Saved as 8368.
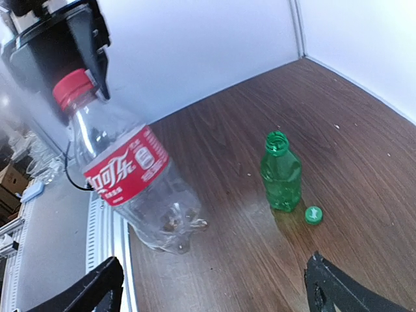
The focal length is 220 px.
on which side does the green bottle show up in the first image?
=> right
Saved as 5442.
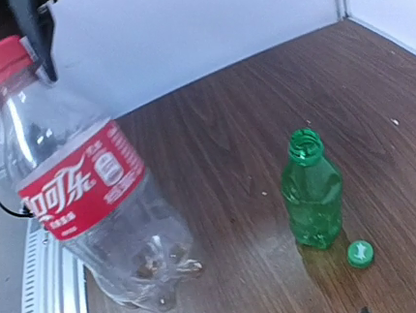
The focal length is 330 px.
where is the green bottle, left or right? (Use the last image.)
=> right
